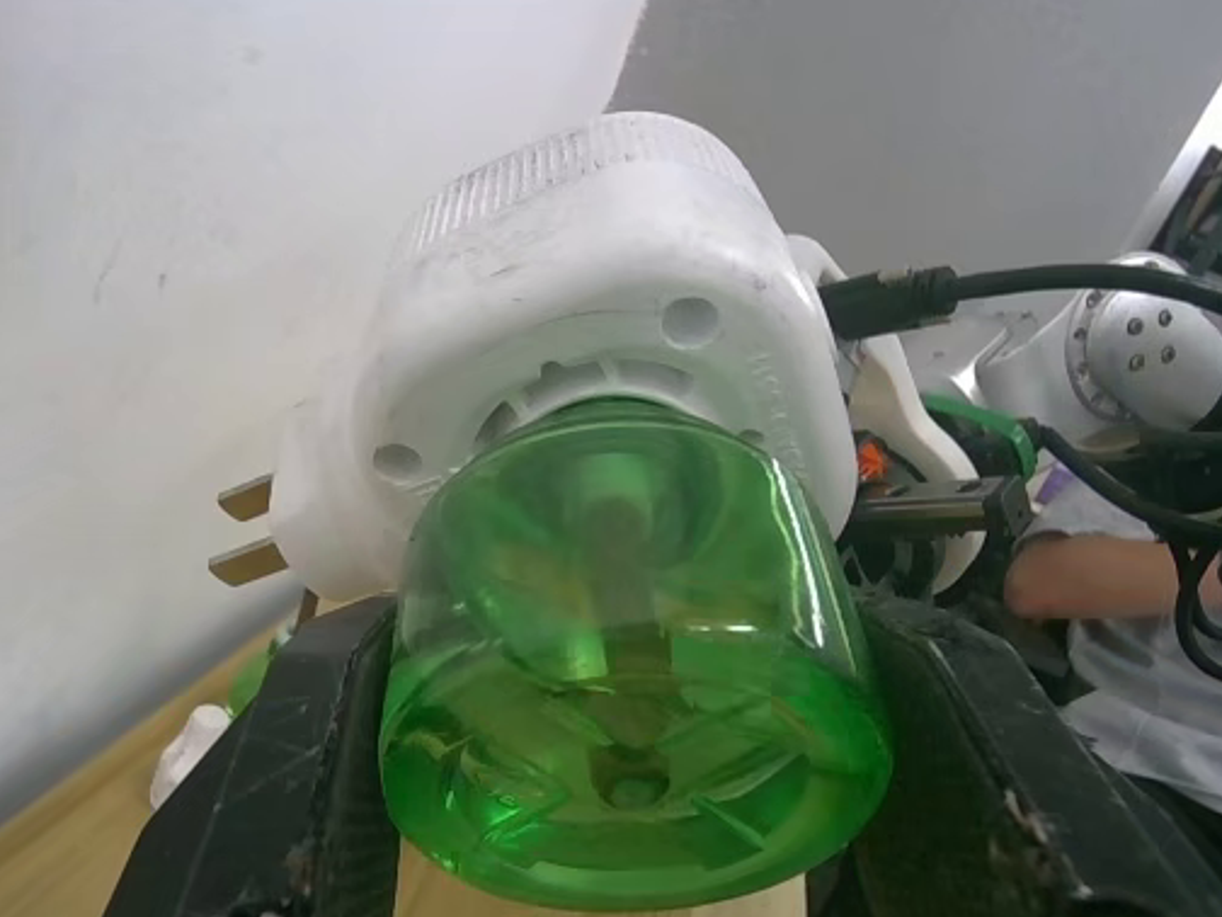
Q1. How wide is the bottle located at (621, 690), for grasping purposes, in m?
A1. 0.039

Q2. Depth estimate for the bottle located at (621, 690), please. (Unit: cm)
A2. 7.5

